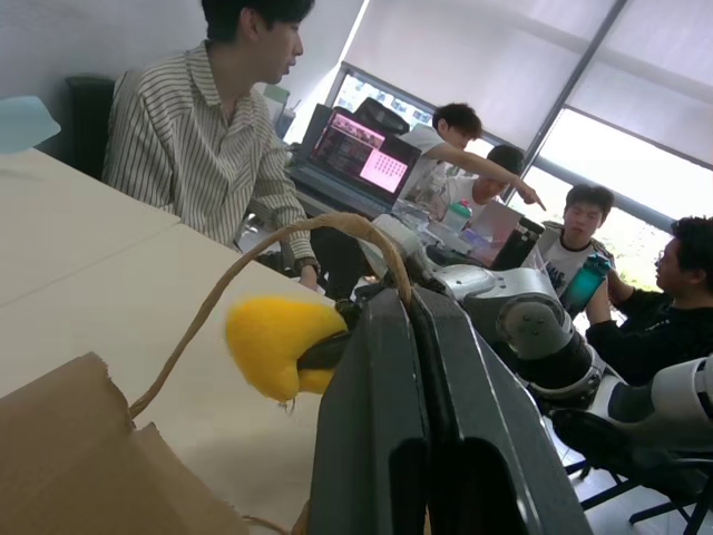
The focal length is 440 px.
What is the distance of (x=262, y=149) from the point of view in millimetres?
1040

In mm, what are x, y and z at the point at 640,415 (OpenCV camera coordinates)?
(228, 116, 349)

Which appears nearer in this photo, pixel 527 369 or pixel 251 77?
pixel 527 369

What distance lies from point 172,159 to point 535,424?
36.28 inches

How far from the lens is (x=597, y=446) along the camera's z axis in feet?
1.205

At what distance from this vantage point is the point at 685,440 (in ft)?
1.082

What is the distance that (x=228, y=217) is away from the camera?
3.266 feet

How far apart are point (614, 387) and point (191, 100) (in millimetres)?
857

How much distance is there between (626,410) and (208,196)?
0.854 meters

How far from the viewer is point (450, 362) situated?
0.066 metres

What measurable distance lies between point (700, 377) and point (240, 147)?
91.5 centimetres

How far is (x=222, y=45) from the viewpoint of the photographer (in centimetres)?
86.6

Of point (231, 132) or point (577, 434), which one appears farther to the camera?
point (231, 132)

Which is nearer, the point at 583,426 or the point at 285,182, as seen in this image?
the point at 583,426

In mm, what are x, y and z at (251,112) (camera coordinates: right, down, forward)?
(-236, -355, 976)

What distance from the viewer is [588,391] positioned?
1.185 ft

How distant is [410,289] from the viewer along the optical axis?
9.0cm
